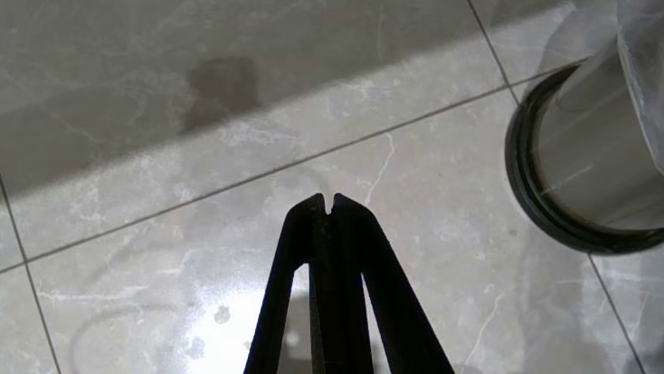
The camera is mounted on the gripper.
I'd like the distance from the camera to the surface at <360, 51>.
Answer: about 753 mm
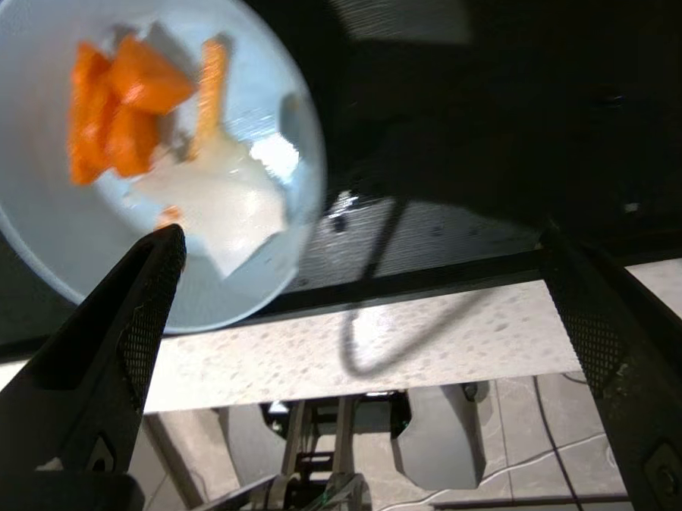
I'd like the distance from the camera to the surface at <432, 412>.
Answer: about 1032 mm
